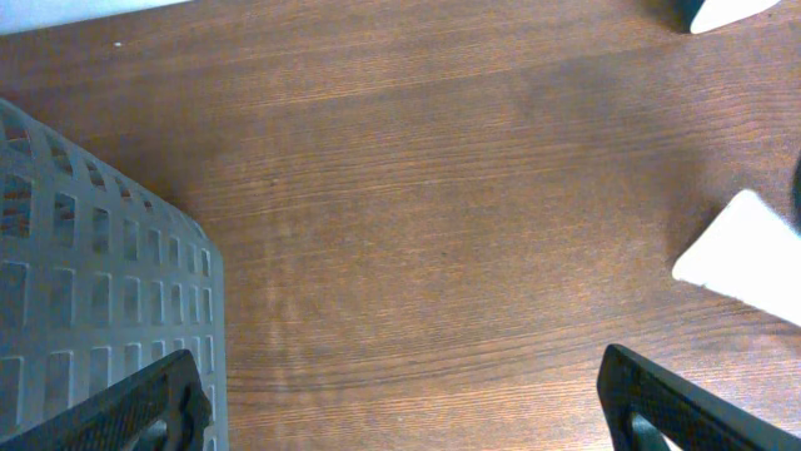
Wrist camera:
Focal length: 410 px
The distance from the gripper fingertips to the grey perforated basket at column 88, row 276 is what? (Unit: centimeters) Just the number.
18.5
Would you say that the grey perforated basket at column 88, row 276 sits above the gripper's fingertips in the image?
yes
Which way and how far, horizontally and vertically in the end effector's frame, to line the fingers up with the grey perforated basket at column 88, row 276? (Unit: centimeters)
left by 15.4, down by 3.7
